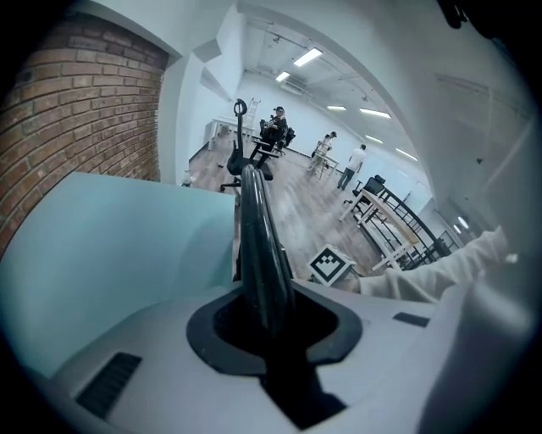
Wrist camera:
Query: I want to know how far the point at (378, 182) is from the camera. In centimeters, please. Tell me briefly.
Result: The z-distance from the camera to the point at (378, 182) is 294.9 cm.
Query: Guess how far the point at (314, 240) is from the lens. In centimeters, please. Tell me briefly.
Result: Measured from the camera, the point at (314, 240) is 178.4 cm away.
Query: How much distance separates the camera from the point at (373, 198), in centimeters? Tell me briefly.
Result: The point at (373, 198) has a depth from the camera of 183.8 cm.
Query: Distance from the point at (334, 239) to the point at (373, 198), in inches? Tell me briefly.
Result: The point at (373, 198) and the point at (334, 239) sit about 39.0 in from each other.
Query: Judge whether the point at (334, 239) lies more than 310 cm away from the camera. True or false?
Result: False
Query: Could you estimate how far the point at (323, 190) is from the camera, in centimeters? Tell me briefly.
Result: The range from the camera to the point at (323, 190) is 359.6 cm.
